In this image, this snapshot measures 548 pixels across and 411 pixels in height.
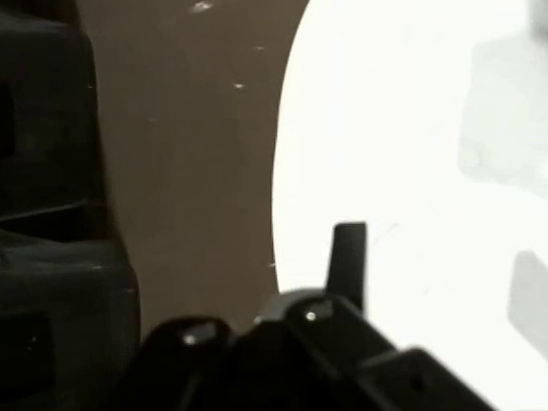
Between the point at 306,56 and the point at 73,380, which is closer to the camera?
the point at 306,56

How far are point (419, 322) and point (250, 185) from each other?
156 mm

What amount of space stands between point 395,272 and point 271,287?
121mm

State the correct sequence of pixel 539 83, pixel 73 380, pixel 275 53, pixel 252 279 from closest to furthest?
pixel 539 83 < pixel 275 53 < pixel 252 279 < pixel 73 380

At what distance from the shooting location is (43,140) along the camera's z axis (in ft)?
1.980

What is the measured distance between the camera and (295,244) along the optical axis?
0.977ft

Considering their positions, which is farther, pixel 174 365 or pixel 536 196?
pixel 536 196

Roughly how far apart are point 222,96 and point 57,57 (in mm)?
245

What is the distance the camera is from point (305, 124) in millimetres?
278

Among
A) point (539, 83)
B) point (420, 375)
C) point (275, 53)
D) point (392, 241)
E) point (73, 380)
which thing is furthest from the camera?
point (73, 380)

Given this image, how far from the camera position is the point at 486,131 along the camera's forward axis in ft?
0.667

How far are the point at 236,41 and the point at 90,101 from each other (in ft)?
0.869

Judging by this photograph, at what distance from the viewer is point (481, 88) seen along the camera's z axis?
20.2cm

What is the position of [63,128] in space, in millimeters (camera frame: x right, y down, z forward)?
(-162, -61, 606)

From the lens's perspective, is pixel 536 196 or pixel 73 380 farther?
pixel 73 380

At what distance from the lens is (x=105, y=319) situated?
1.810ft

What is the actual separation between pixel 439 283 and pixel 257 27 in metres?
0.172

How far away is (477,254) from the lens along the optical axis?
214 mm

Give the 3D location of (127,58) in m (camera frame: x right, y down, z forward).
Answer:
(-0.099, -0.102, 0.524)

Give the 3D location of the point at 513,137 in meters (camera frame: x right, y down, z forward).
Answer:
(0.067, -0.019, 0.194)

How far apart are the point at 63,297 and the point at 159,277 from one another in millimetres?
76

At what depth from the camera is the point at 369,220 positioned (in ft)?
0.858

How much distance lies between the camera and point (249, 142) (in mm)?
371
